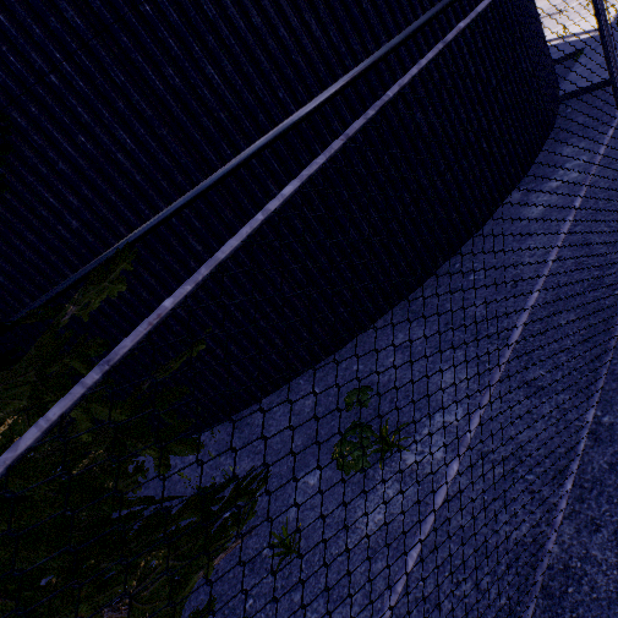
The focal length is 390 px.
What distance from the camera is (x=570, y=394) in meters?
3.50

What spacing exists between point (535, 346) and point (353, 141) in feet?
10.2

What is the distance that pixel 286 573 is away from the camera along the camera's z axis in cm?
382

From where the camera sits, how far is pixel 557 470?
3153 mm

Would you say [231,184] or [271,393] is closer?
[231,184]

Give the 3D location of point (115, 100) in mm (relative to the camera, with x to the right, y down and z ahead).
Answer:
(-2018, -2176, 3903)

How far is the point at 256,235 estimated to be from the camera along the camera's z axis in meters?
4.81

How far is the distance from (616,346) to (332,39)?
4.32 m

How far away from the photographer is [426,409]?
4.23 meters

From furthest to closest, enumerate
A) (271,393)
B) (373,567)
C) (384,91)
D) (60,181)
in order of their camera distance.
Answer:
(271,393) → (384,91) → (60,181) → (373,567)

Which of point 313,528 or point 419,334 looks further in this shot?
point 419,334

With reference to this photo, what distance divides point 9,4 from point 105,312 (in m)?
3.32

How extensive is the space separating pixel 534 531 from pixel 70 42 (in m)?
5.81

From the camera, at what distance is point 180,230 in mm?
4632

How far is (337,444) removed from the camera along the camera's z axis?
4222 millimetres

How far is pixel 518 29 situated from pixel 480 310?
4.92 metres

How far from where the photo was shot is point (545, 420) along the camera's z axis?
347 centimetres

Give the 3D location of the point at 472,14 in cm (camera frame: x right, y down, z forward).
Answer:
(86, -155, 195)

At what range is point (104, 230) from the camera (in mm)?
4490

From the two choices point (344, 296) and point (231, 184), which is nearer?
point (231, 184)

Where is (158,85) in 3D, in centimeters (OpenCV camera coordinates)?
(-158, -236, 392)

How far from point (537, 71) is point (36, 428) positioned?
8568 mm

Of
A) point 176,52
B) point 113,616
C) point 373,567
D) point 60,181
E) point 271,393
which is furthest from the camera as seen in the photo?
point 271,393
